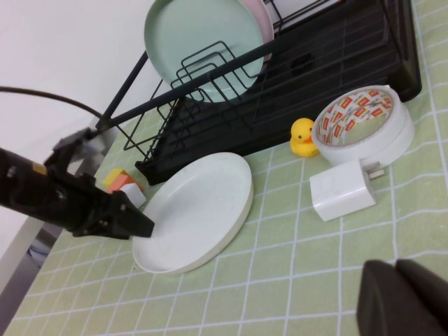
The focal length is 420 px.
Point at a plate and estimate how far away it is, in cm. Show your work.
Pixel: (199, 211)
Edge pixels: (142, 267), (247, 163)
Span in pixels = sqrt((247 - 142)^2 + (267 - 163)^2) = 148 px
Physical span ≈ 18.6 cm
Distance = focal length * physical span / span in pixels = 420 * 18.6 / 148 = 52.8 cm
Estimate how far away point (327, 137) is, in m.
0.472
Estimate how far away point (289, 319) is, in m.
0.376
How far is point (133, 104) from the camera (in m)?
0.949
